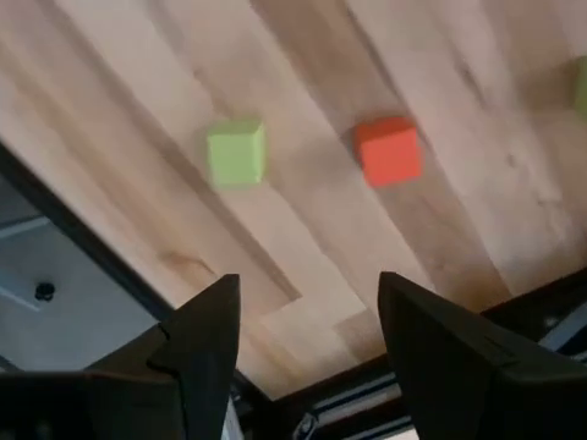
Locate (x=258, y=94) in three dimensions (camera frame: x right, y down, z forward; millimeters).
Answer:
(-21, -74, 235)

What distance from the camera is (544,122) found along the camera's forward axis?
24.0 centimetres

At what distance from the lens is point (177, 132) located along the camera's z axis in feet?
0.809

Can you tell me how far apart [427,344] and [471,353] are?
0.047ft

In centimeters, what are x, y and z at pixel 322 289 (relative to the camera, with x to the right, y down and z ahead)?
(2.1, 5.2, 30.1)

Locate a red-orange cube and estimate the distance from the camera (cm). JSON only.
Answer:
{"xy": [388, 150], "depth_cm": 21.9}

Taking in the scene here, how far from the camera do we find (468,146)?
24.7 centimetres

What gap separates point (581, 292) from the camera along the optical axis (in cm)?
28.2

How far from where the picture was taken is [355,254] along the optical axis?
0.938 feet

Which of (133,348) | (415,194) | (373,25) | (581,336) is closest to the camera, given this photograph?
(133,348)

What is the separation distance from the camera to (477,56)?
224 mm

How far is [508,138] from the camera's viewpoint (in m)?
0.245

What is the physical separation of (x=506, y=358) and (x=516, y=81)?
21.6cm

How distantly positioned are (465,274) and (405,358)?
22.5 cm

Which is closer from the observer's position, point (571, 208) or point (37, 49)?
point (37, 49)

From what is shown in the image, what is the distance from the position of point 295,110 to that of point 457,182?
114 mm

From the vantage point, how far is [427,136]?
245 millimetres

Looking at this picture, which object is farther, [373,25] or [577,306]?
[577,306]

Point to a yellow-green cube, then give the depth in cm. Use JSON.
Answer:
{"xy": [239, 152], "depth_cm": 22.0}
